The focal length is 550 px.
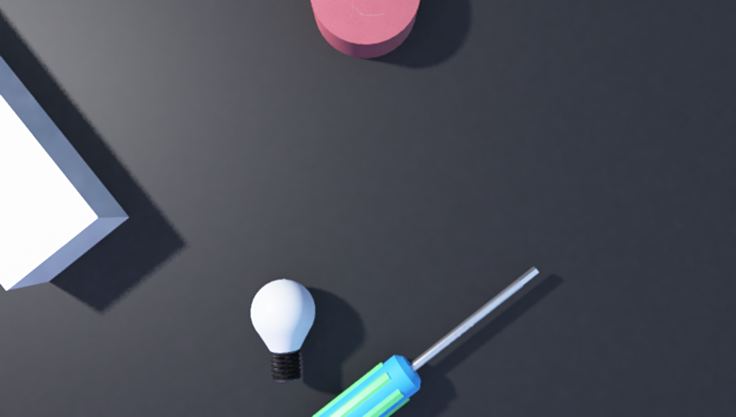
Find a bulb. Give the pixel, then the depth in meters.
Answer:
[284,324], 0.244 meters

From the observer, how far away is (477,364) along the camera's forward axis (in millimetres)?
273

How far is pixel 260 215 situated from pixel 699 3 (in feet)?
0.80

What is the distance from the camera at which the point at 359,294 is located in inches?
10.77

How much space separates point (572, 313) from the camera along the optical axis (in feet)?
0.90

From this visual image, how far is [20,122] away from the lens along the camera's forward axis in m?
0.24

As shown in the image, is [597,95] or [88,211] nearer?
[88,211]

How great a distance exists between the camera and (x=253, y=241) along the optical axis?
274mm

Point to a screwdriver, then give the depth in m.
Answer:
(401, 373), 0.254 m

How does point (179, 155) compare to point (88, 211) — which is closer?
point (88, 211)

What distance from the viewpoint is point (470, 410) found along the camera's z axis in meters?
0.27

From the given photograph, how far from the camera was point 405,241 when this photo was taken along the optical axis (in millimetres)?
274

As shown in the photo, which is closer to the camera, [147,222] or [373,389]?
[373,389]

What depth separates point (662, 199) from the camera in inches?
10.81

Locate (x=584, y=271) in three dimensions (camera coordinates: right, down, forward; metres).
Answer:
(0.108, 0.031, 0.274)

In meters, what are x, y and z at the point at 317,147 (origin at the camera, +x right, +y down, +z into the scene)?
(-0.025, -0.031, 0.274)

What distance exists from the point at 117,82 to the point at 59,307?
11.6 centimetres

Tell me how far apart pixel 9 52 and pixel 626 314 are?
0.34 m
